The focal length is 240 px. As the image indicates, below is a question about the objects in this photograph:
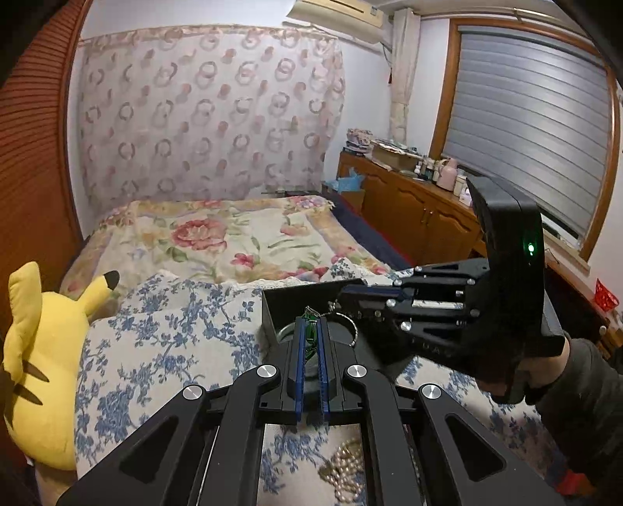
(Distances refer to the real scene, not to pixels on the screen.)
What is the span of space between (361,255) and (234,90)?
1609 mm

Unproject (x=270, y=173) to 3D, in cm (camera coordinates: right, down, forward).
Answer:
(-35.8, -80.4, 199.4)

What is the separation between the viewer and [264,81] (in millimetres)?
1483

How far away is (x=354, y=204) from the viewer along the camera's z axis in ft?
6.416

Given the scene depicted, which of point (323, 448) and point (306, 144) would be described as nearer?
point (323, 448)

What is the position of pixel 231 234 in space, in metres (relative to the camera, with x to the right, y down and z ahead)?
(-0.356, -0.137, 1.020)

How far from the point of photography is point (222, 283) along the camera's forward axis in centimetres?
72.1

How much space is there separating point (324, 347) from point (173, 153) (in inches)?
78.85

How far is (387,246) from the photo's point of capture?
3.662ft

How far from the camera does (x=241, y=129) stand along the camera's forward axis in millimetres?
1661

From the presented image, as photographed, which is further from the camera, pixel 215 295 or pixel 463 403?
pixel 215 295

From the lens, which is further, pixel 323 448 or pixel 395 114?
pixel 395 114

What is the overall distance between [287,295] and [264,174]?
76.03 inches

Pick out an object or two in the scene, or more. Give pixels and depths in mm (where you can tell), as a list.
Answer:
- yellow plush toy (42, 342)
- black box (272, 308)
- green pendant (310, 338)
- low cabinet (409, 210): 1575 mm
- blue-flowered cloth (156, 342): 235 mm
- silver bangle (354, 327)

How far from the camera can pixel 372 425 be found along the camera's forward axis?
0.055m

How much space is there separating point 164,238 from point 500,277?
1095 mm

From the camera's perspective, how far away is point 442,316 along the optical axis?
0.451 feet

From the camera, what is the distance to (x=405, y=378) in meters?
0.251
